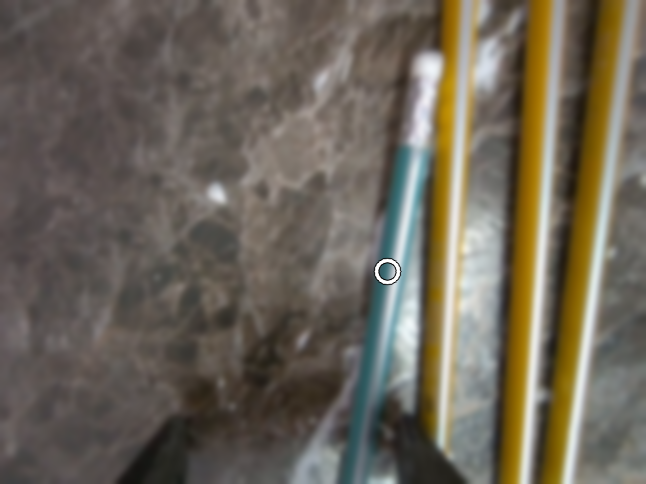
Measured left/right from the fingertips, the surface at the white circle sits 2.5 cm right.
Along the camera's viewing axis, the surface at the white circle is 8.8 cm out.
